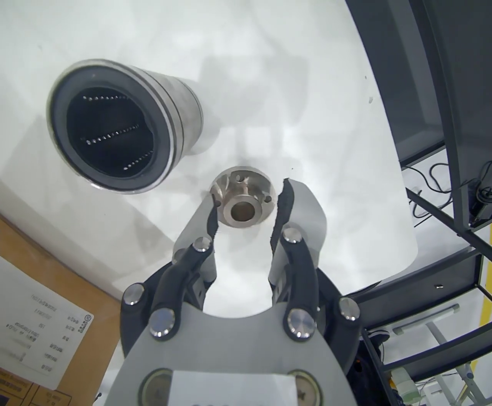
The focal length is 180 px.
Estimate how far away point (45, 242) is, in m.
0.19
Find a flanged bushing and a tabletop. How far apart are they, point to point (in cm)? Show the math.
Flanged bushing: pixel (242, 192), depth: about 12.4 cm
Tabletop: pixel (288, 76), depth: about 11.5 cm
Gap across the image: about 8.1 cm
Depth gap = 12.4 - 11.5 = 0.9 cm
Straight-line distance = sqrt(gap across the image^2 + depth gap^2) = sqrt(8.1^2 + 0.9^2) = 8.1 cm
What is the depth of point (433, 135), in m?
0.64
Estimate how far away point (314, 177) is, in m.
0.15
